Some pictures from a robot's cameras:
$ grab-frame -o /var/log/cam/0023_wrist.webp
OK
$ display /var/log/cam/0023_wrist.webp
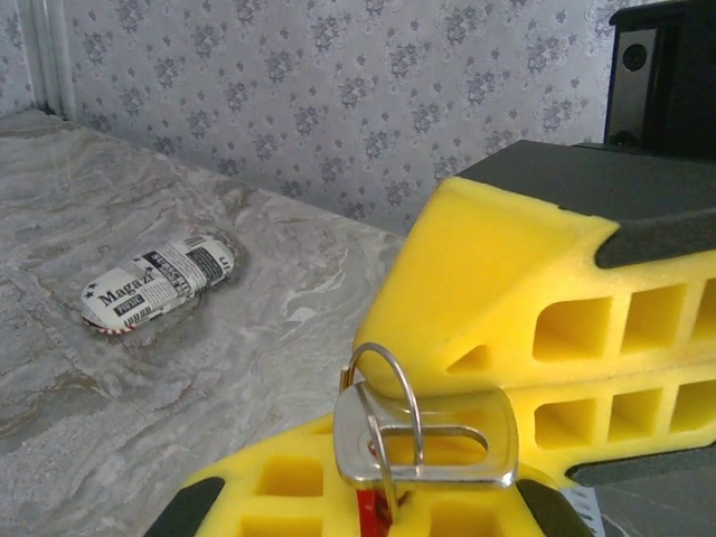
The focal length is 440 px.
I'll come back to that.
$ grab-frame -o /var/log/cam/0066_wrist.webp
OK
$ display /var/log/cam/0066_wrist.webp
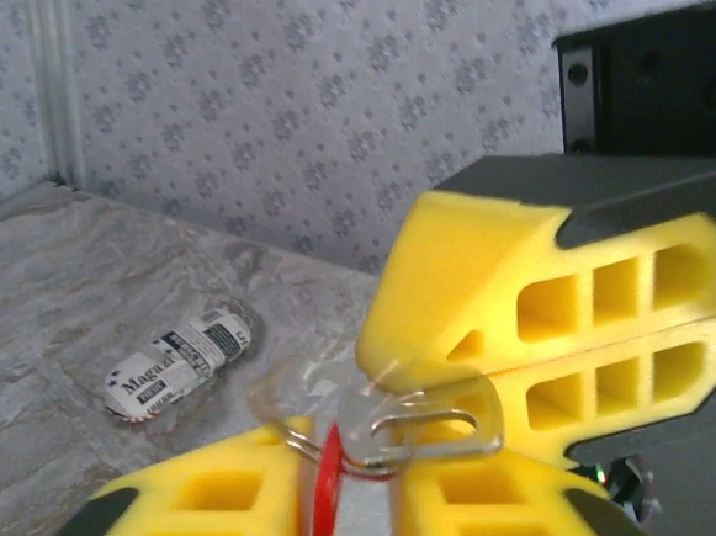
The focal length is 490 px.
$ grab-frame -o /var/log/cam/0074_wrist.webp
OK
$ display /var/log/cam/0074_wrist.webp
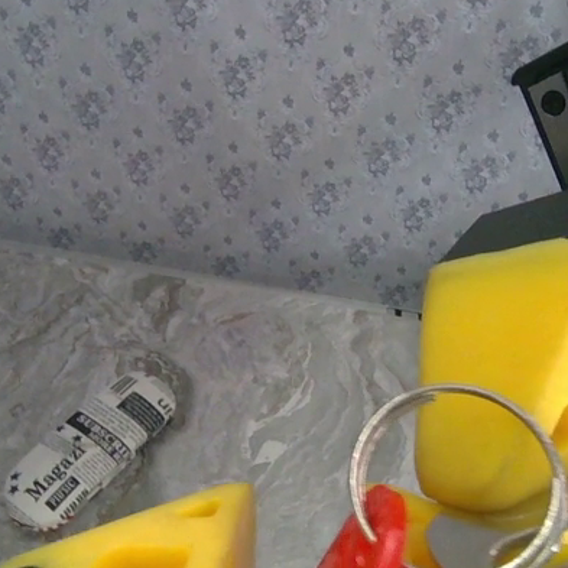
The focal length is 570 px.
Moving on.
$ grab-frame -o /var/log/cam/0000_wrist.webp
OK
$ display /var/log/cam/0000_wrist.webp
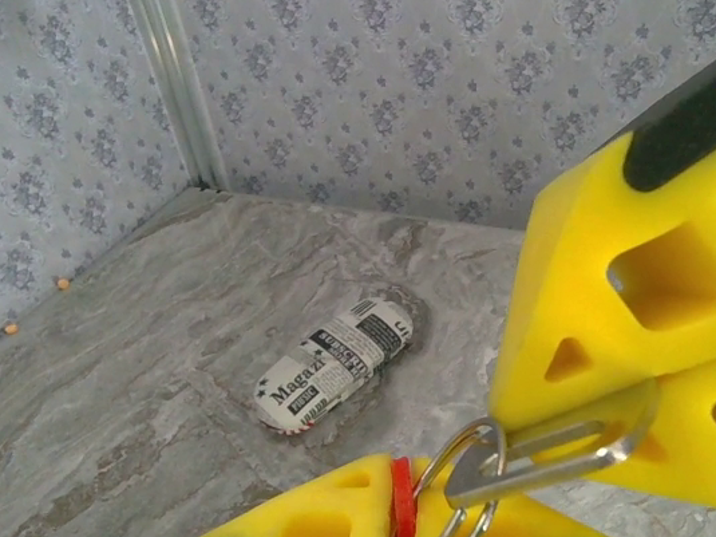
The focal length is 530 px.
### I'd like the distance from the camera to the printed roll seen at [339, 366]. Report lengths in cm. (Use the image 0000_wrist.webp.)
43.8 cm

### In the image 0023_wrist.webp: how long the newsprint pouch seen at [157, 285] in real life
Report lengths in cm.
16.3 cm

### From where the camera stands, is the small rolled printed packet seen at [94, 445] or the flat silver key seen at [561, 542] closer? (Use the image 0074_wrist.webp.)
the flat silver key

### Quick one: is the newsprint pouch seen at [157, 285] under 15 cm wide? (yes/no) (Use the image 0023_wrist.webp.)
yes

